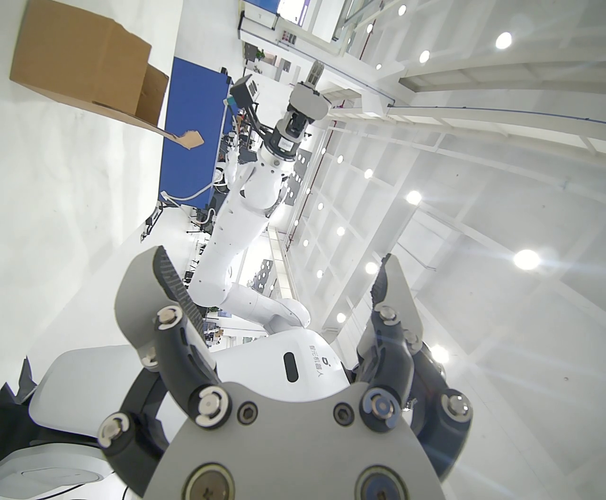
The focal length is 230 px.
Operator: How far from the camera would you say the spot at x=349, y=24 is? In meters, please.
Robot: 5.32 meters.
Operator: How far from the camera would you say the spot at x=334, y=71 is? In meters, please.
Robot: 5.53 meters.
Operator: How far from the camera would you say the spot at x=300, y=381 is? In meters, please.
Robot: 0.45 meters.
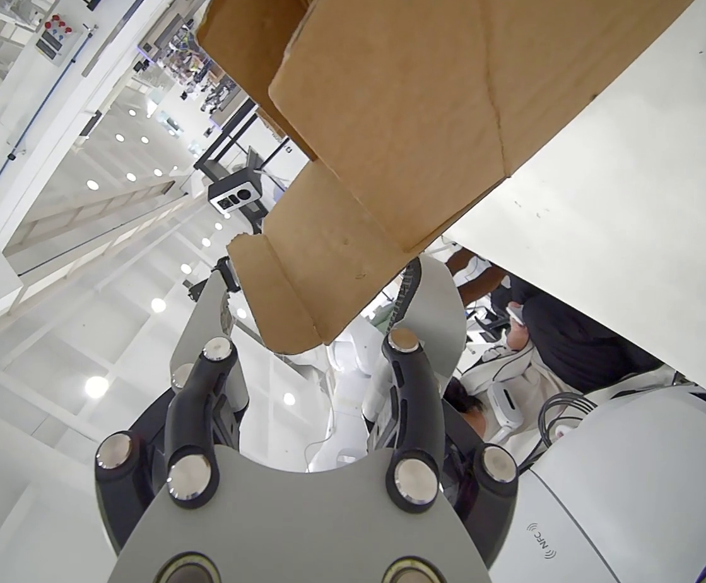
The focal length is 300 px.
Operator: How far from the camera would you say the spot at x=458, y=536 is? In meters, please.
Robot: 0.06 meters.
Operator: How far from the camera would you say the spot at x=543, y=283 is? In meters, please.
Robot: 0.38 meters.
Operator: How far from the camera would you say the spot at x=531, y=218 is? In meters, please.
Robot: 0.28 meters.
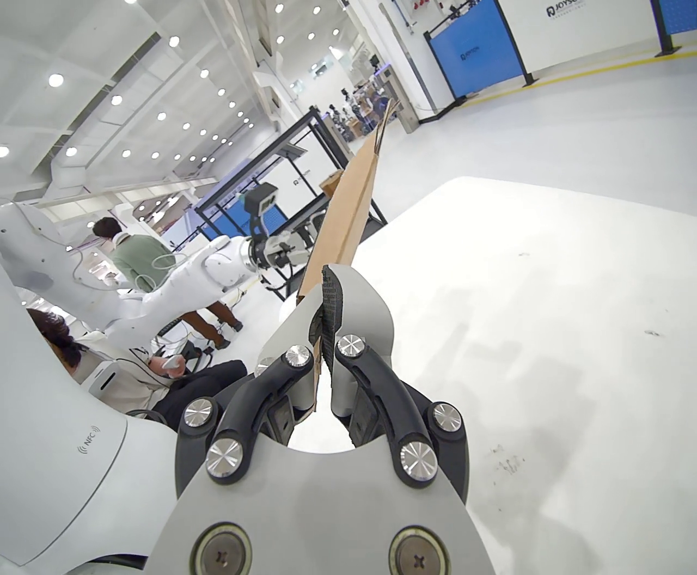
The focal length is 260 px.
Operator: How far from the camera would you say the spot at x=382, y=381 is? In meters, please.
Robot: 0.08 meters.
Operator: How far from the camera would you say the spot at x=584, y=380 is? In meters, please.
Robot: 0.21 meters.
Operator: How far from the camera would you say the spot at x=457, y=552 is? In meters, please.
Robot: 0.04 meters.
